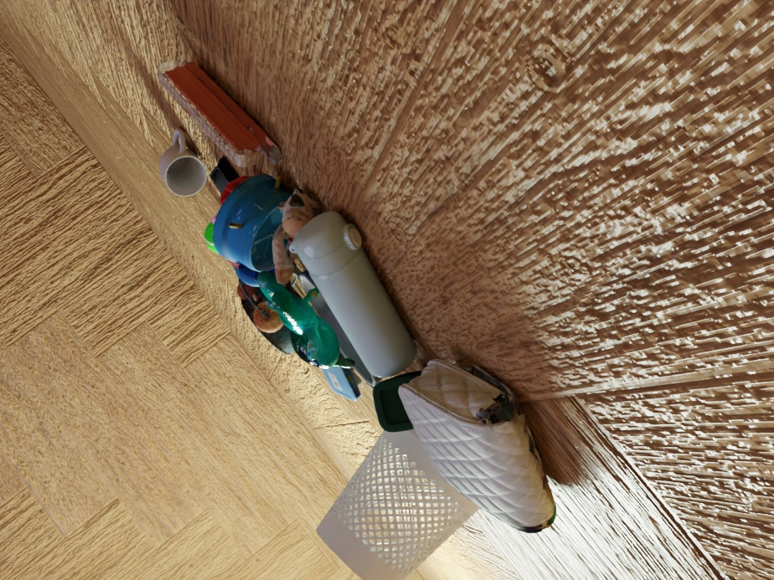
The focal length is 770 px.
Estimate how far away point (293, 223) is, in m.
0.86
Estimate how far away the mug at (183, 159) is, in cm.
130.5
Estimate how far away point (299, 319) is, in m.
0.93
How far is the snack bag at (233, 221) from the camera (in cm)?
107.8
